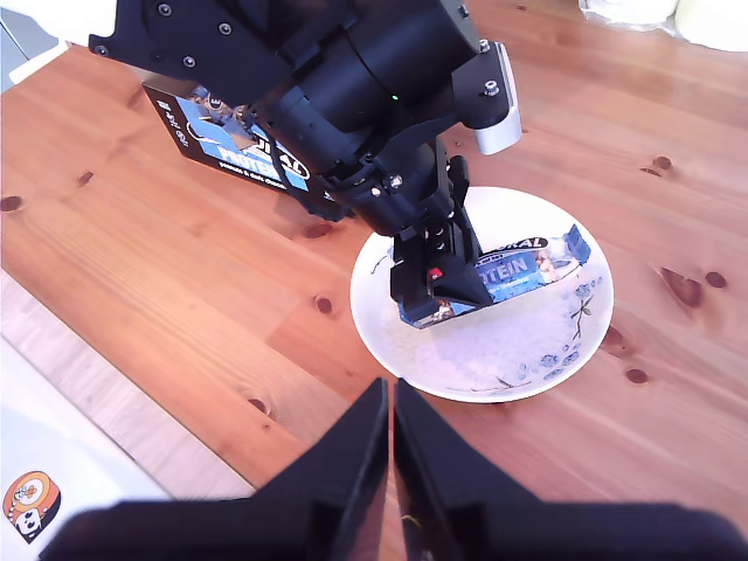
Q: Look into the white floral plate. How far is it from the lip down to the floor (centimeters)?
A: 3.1
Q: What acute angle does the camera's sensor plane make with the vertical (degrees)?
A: 55
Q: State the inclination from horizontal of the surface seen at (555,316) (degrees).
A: 7
